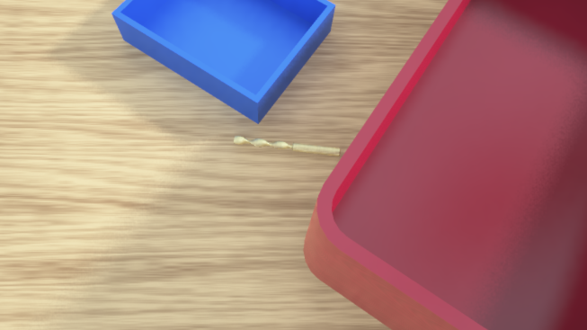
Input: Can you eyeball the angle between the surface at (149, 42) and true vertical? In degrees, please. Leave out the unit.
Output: 1
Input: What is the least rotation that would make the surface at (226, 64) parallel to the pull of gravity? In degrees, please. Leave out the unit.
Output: 90
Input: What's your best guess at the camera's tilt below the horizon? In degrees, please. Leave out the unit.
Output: 69
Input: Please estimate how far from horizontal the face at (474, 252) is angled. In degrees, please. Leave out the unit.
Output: 0
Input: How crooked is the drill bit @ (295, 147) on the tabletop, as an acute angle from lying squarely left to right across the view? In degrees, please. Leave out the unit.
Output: 6
